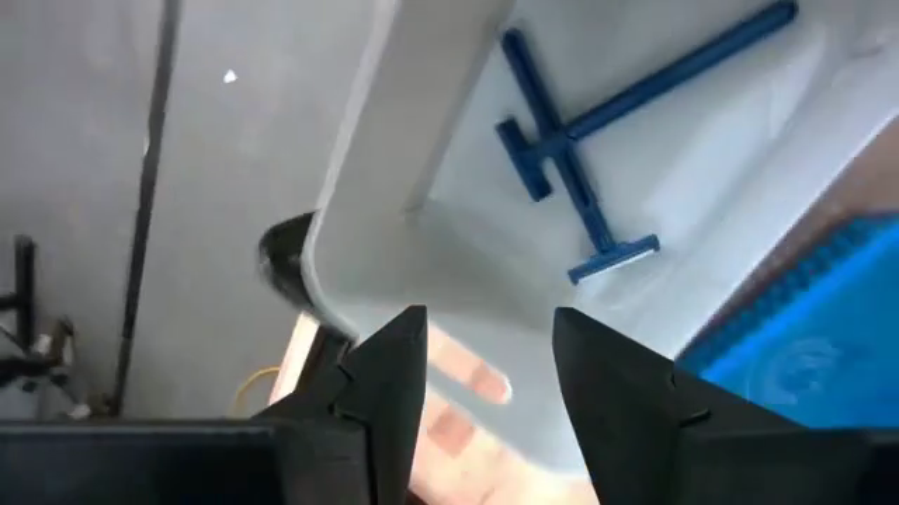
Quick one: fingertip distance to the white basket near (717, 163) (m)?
0.130 m

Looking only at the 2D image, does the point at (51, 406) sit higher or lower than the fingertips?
lower

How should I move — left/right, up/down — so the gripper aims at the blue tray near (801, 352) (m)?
right by 0.135 m, then down by 0.046 m

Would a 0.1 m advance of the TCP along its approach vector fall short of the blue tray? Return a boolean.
false

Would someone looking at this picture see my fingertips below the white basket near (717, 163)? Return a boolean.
true

